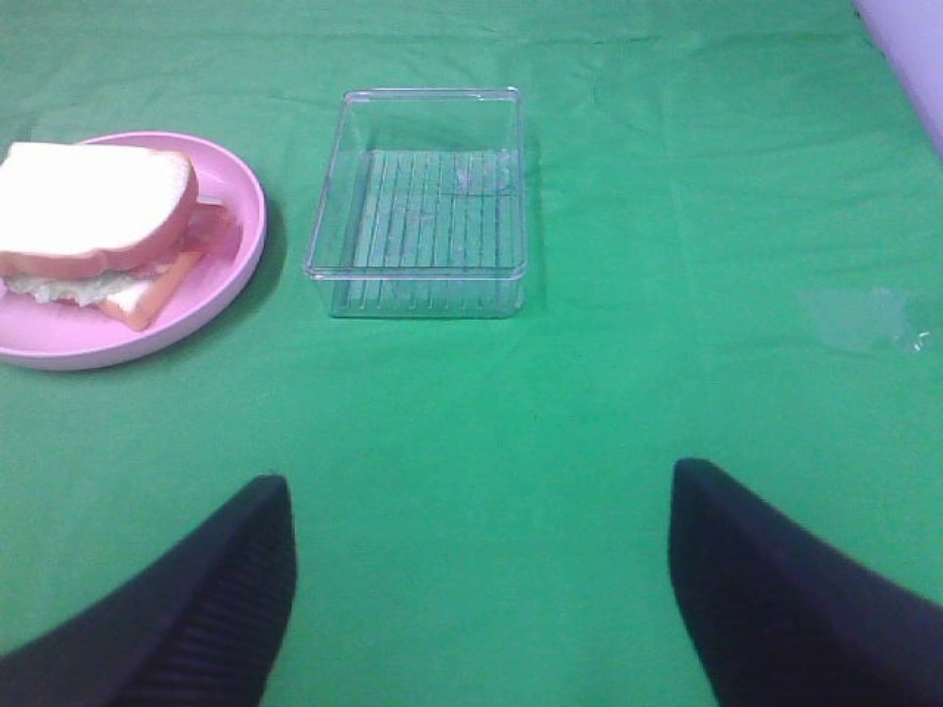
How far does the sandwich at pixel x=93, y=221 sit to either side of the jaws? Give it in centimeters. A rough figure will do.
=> 22 centimeters to the left
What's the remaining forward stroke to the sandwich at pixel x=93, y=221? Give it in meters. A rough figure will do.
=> 0.34 meters
